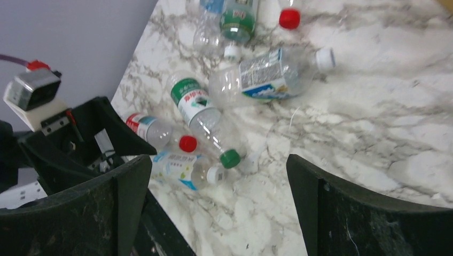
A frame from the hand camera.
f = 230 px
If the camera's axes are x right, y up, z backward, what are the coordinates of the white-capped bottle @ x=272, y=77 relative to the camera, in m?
(0.062, 0.074, -0.323)
